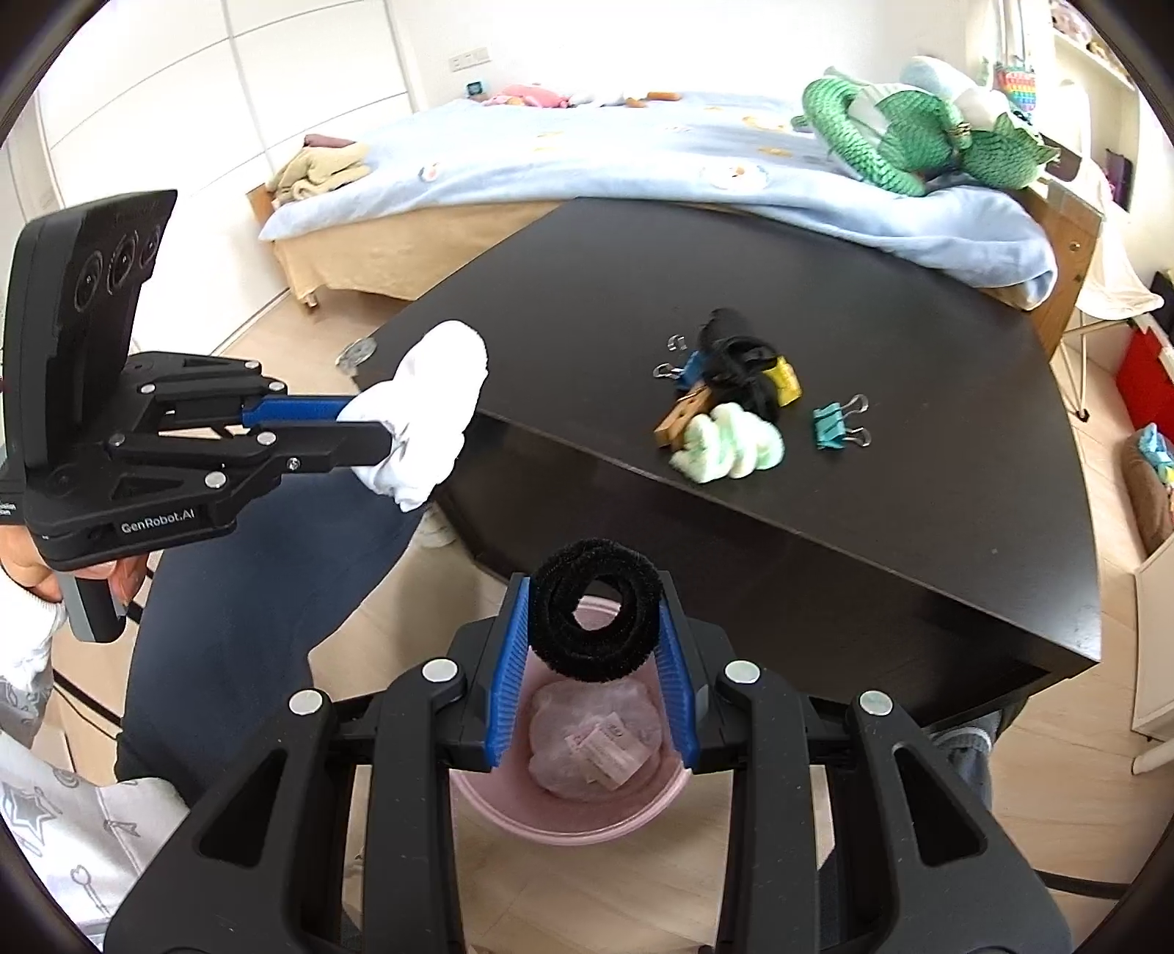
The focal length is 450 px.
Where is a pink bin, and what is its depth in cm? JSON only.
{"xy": [507, 796], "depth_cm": 32.8}
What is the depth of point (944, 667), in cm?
20.6
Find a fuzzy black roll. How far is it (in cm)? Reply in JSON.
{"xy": [580, 654], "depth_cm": 10.8}
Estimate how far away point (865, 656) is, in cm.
25.6
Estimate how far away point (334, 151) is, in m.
0.89
